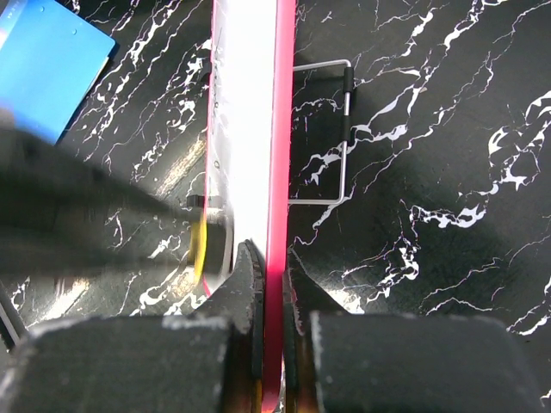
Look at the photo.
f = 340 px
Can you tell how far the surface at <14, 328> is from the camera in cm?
approx. 47.8 cm
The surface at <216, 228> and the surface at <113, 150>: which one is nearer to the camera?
the surface at <216, 228>
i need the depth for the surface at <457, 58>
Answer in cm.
approx. 33.0 cm
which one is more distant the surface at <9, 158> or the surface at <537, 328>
the surface at <537, 328>
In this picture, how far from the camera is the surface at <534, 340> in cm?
approx. 28.3 cm
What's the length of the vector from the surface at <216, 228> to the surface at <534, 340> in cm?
approx. 28.7 cm
